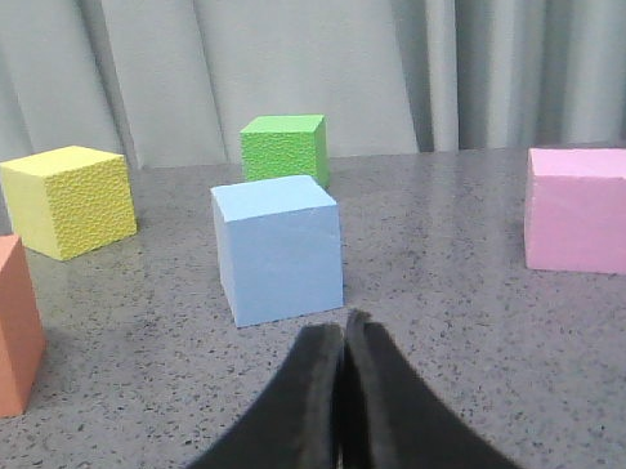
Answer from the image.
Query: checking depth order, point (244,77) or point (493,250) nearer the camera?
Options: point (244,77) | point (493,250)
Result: point (493,250)
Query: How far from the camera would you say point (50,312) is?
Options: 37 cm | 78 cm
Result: 37 cm
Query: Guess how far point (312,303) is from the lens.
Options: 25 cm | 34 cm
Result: 34 cm
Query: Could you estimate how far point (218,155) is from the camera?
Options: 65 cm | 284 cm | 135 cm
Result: 65 cm
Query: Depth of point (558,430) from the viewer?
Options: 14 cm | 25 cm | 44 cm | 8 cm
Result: 25 cm
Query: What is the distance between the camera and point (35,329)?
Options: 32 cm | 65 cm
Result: 32 cm
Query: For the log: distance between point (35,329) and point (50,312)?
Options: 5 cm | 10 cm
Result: 5 cm
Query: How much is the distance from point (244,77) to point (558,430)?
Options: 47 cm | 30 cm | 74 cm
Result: 47 cm
